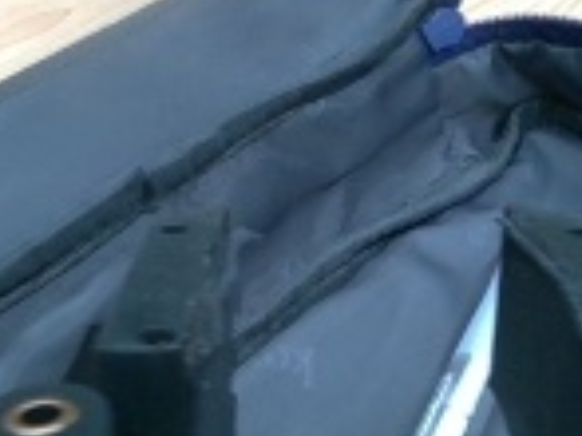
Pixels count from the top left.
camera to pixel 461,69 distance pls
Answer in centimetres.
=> 23.7 centimetres
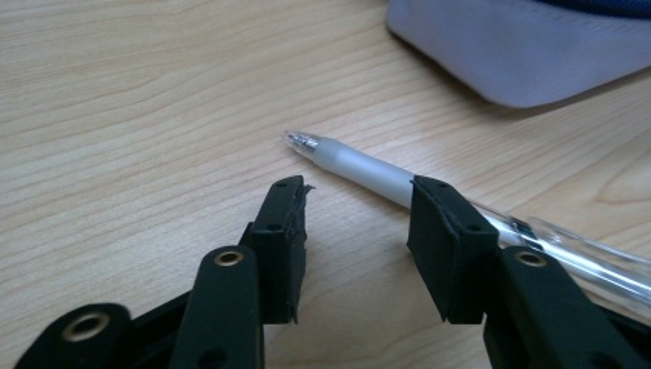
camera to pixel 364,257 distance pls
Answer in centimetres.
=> 11.1 centimetres
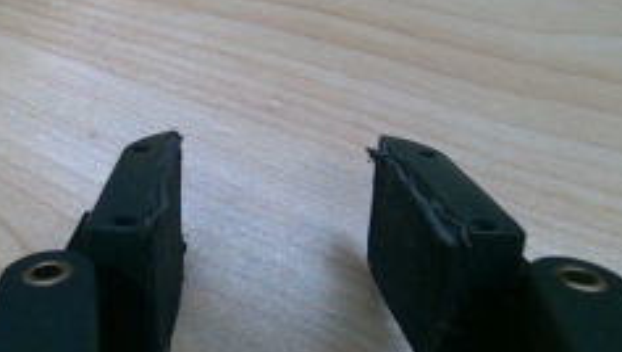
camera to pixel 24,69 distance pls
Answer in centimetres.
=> 12.9 centimetres
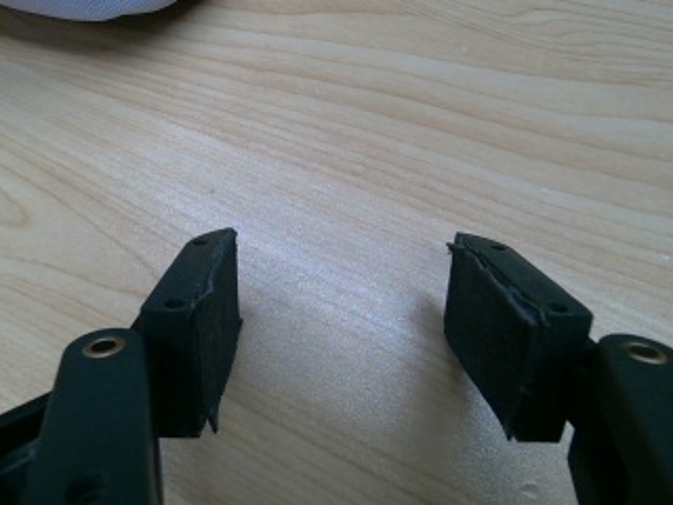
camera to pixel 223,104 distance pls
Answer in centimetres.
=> 14.2 centimetres
